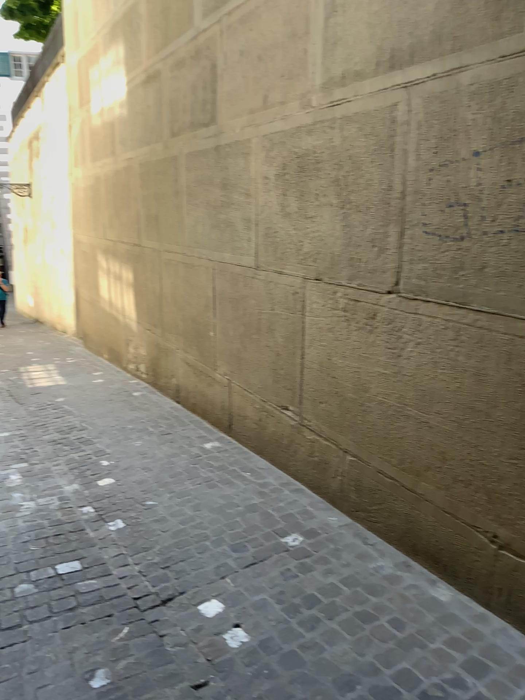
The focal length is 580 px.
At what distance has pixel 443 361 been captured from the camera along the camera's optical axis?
244cm

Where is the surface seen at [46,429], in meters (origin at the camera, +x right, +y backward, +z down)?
(-1.86, -4.99, 0.70)

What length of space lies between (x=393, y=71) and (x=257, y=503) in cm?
238

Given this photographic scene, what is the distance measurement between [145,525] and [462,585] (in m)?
1.70

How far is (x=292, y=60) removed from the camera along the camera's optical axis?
323cm

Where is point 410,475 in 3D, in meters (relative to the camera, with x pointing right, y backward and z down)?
(0.68, -2.70, 0.59)

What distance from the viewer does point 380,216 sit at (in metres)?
2.71

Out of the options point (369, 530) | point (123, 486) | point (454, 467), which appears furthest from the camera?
point (123, 486)

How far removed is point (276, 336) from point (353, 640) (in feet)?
6.32

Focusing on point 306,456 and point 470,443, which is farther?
point 306,456

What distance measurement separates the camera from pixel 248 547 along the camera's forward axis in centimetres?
296

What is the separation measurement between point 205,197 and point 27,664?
331 centimetres

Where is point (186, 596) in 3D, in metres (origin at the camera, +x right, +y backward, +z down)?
(-0.35, -2.59, 1.11)

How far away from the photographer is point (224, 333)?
4.43 meters

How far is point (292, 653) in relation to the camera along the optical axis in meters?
2.20

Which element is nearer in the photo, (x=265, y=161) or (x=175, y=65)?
(x=265, y=161)

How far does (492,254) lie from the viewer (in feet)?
7.13

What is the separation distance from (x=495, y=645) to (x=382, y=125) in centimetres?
218

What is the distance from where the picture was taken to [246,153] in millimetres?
3822

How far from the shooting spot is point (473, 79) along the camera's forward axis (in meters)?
2.16

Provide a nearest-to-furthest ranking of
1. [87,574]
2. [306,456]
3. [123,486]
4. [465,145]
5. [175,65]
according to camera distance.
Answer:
[465,145], [87,574], [306,456], [123,486], [175,65]

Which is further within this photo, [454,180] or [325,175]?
[325,175]

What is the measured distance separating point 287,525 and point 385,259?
59.2 inches
